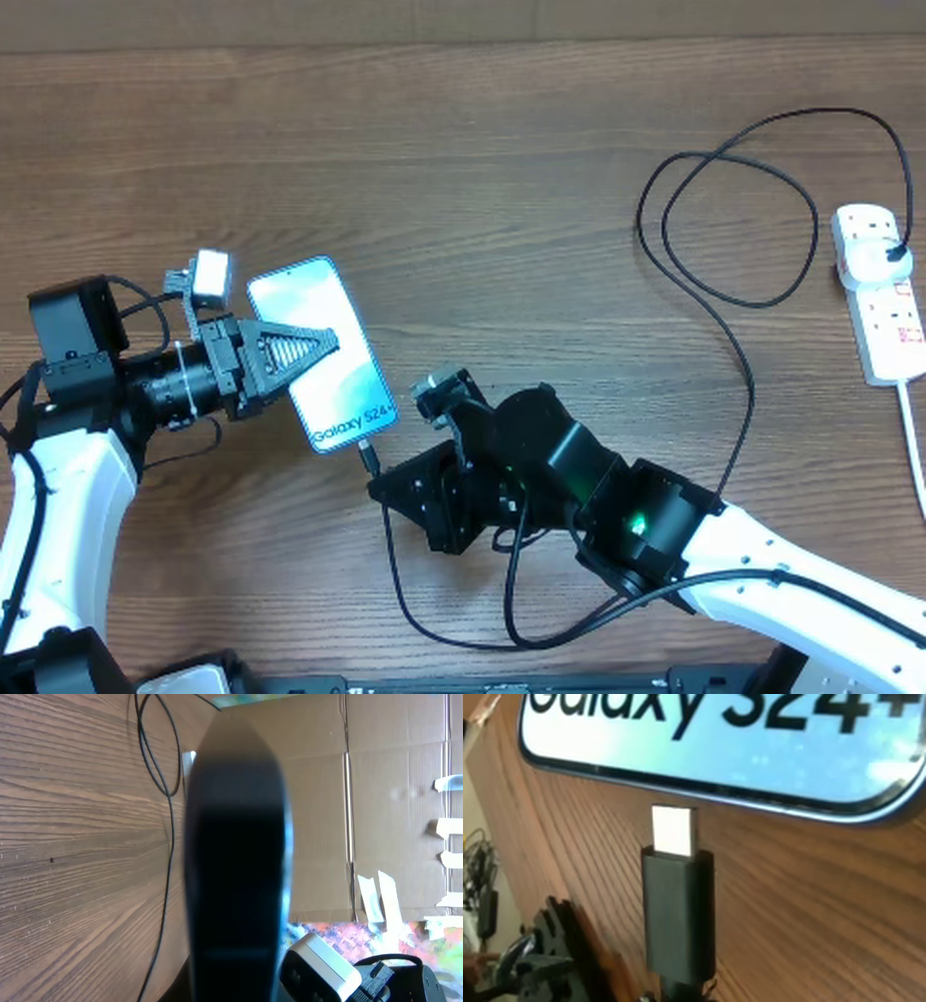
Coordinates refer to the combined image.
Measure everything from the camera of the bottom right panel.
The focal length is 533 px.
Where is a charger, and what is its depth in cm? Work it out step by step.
Pixel: (679, 909)
Opposite edges: (677, 807), (679, 982)
Span in pixels = √((679 - 677)² + (982 - 807)²) = 175 px
Physical span ≈ 2.9 cm
Distance from the camera = focal length × physical span / span in pixels = 533 × 2.9 / 175 = 8.8 cm
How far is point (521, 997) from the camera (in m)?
0.40
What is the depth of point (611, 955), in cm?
38.1
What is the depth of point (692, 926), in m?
0.09
